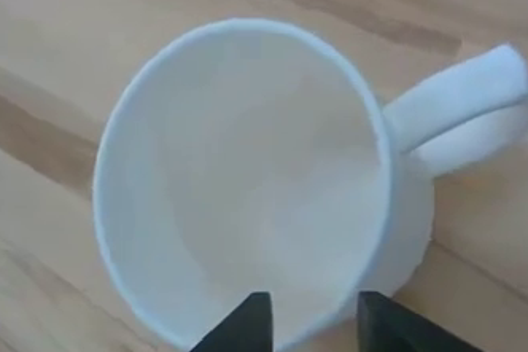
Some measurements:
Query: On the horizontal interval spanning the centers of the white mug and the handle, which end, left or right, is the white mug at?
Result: left
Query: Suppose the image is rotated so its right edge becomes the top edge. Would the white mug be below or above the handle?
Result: below
